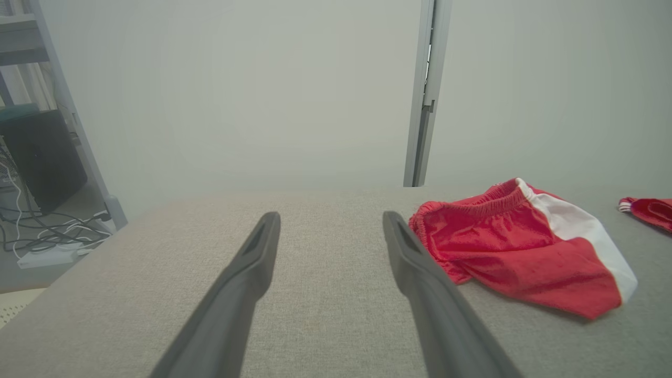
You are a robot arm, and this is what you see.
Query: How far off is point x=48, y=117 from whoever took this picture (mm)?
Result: 1337mm.
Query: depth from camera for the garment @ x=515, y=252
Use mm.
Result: Depth: 235mm.
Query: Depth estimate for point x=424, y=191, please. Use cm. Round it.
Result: 48cm.
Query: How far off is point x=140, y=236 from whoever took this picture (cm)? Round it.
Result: That's 38cm.
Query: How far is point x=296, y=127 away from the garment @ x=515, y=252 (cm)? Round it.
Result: Best guess: 63cm.
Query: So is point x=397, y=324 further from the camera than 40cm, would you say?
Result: No.
